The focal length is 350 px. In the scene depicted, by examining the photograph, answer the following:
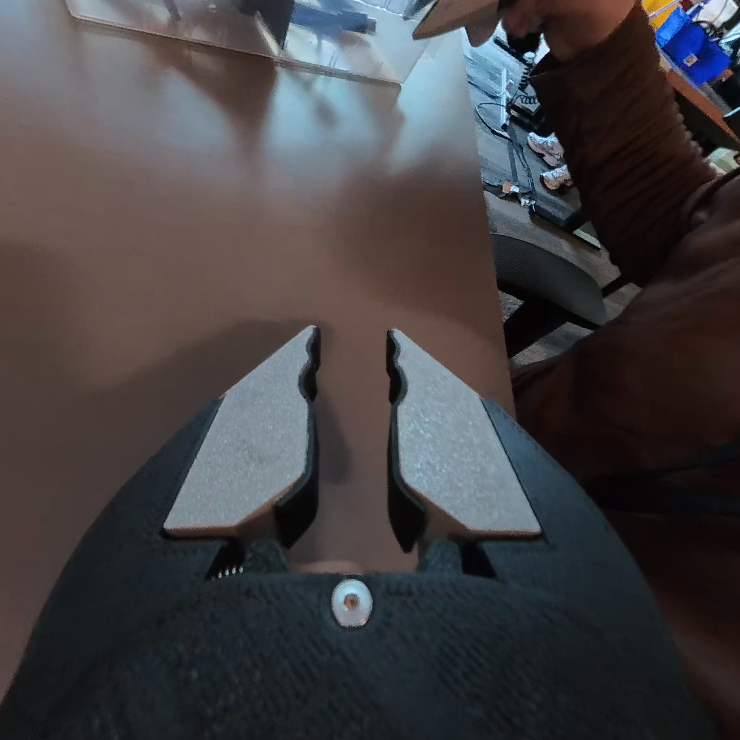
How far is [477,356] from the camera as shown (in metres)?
0.23

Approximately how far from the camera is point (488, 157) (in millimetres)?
2108

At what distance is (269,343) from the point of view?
168 mm

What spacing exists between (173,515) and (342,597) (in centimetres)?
3.6

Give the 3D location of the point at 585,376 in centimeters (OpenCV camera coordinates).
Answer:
(19.6, 0.5, 32.5)

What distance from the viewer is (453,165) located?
0.32 meters

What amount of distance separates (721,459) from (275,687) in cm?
31.2

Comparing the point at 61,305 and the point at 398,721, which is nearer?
the point at 398,721

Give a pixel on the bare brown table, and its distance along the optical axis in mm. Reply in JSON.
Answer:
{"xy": [166, 218], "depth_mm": 169}

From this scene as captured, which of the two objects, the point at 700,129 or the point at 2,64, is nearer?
the point at 2,64

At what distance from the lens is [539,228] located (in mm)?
2029

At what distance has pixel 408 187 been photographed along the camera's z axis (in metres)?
0.27

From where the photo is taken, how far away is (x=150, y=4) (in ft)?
0.67

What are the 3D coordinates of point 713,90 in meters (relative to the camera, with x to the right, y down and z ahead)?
(1.560, -1.278, 1.621)

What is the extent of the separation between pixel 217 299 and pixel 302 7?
23.1cm

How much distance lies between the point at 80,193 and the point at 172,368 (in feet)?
0.32

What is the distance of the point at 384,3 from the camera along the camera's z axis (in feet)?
0.84

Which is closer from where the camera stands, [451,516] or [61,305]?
[451,516]

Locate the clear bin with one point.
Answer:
[220, 9]
